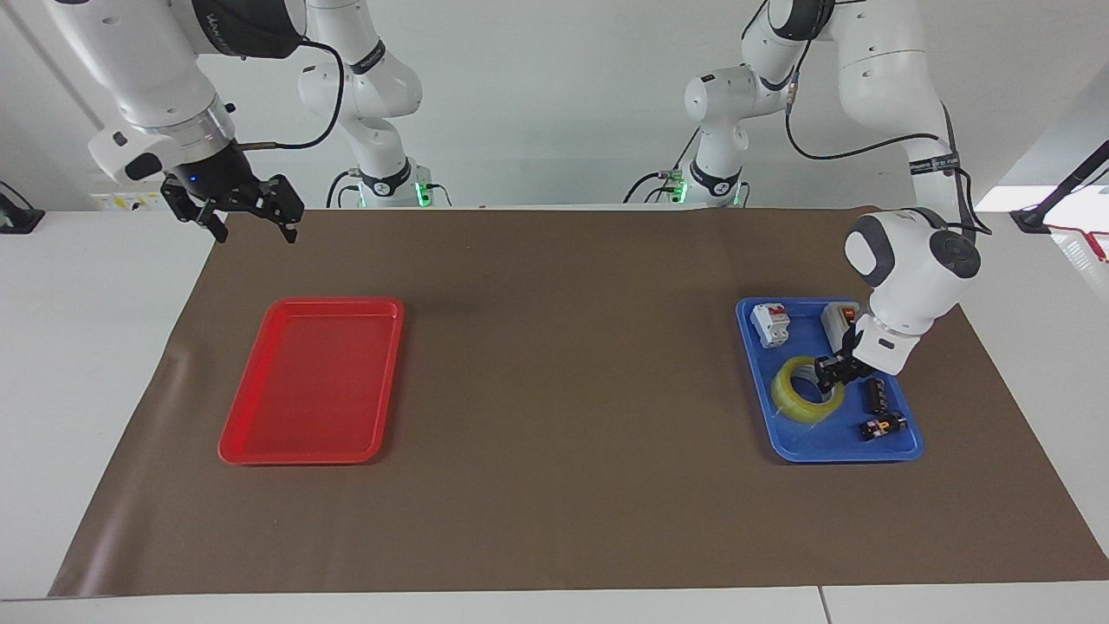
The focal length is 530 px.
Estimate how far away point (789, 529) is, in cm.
83.8
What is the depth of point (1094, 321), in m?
1.104
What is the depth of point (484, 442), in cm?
91.5
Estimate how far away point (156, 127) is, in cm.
51.3
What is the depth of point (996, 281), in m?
1.153
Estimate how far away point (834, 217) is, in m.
1.250
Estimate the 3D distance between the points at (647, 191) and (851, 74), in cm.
72.2
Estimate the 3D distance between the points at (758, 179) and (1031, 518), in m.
1.424
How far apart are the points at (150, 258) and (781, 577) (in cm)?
135.3
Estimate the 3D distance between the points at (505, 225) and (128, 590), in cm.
90.2
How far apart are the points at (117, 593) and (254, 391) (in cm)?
33.3
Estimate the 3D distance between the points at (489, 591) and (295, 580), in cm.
28.8
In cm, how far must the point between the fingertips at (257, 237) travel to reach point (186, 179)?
14.4
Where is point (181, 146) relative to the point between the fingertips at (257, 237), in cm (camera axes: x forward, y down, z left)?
-18.3, -6.5, -2.6
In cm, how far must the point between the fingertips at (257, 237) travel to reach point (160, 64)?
27.3
